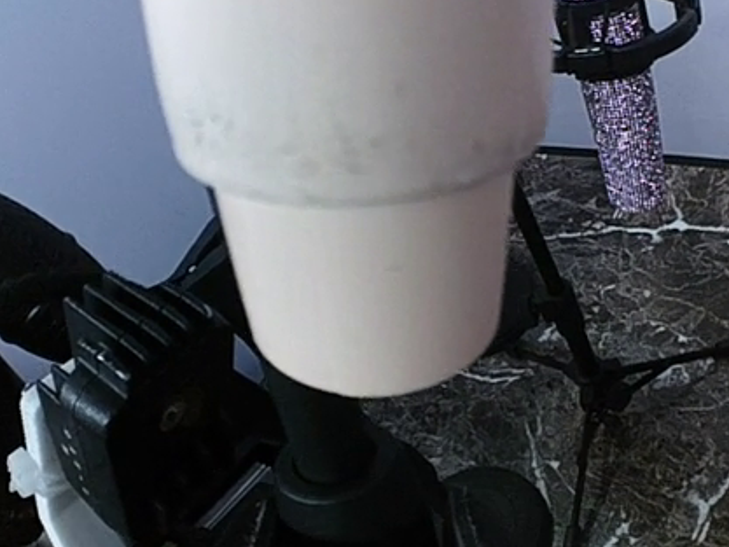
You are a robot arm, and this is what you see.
<question>How far in the gripper's pointing direction does the glitter mic at pixel [609, 48] lie beyond the fingertips?</question>
<answer>19.6 centimetres</answer>
<question>How far is the glitter mic at pixel [609, 48] displaced sideways from the gripper fingers?</question>
<answer>Right 11.1 centimetres</answer>
